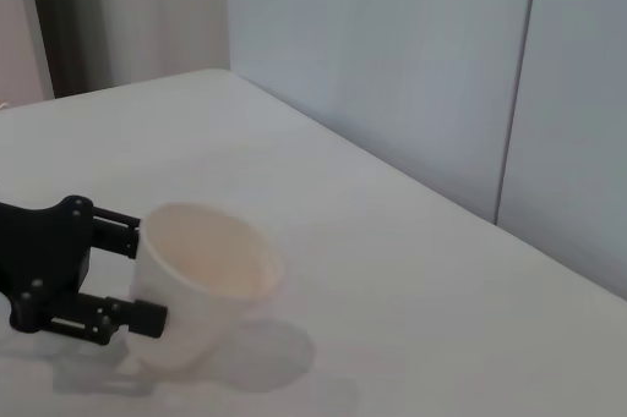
(1) The paper cup located at (206, 267): how wide? Tell me briefly.
Solution: About 7.4 cm, judging by the image.
(2) What depth does the camera see the paper cup located at (206, 267) at? Tell me briefly.
Solution: About 44.2 cm.
